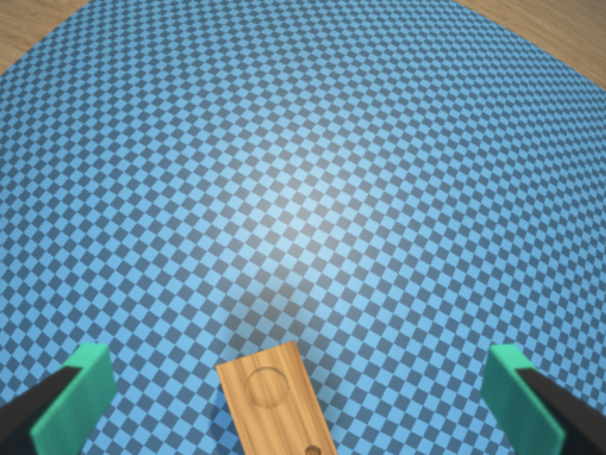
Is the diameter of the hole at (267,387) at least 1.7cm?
yes
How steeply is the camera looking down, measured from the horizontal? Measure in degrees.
approximately 63 deg
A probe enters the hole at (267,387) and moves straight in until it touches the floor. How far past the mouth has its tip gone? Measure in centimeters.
approximately 0.3cm
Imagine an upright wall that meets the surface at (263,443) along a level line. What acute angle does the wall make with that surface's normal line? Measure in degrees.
approximately 0 deg
